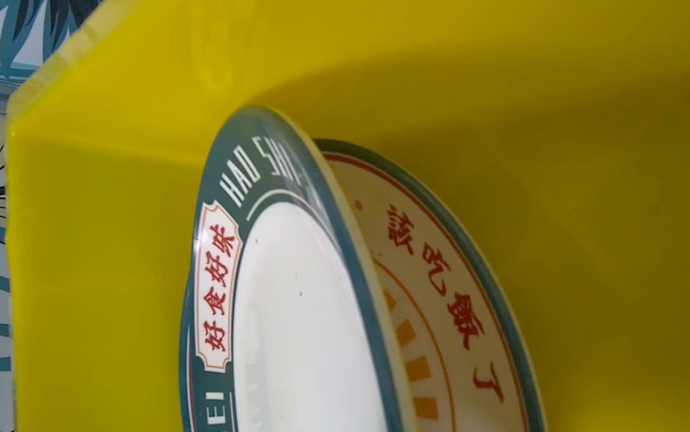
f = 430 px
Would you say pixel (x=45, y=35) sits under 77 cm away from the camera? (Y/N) Y
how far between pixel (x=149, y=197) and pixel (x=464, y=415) 189 mm
